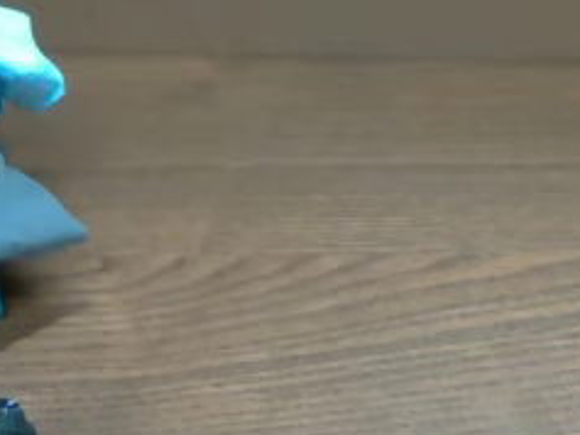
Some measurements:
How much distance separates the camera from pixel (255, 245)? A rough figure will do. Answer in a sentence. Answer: From where the picture was taken, pixel (255, 245) is about 414 mm away.
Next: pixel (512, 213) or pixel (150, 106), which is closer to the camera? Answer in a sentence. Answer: Of the two, pixel (512, 213) and pixel (150, 106), the one nearest the camera is pixel (512, 213).
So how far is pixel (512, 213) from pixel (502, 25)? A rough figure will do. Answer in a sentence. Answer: Measured point to point, pixel (512, 213) and pixel (502, 25) are 218 mm apart.
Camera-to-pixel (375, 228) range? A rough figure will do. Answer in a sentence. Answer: Pixel (375, 228) is at a depth of 423 mm.
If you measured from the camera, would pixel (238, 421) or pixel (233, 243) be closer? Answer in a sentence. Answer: Of the two, pixel (238, 421) and pixel (233, 243), the one nearest the camera is pixel (238, 421).
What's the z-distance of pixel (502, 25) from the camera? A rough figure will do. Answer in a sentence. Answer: From the lens, pixel (502, 25) is about 590 mm away.
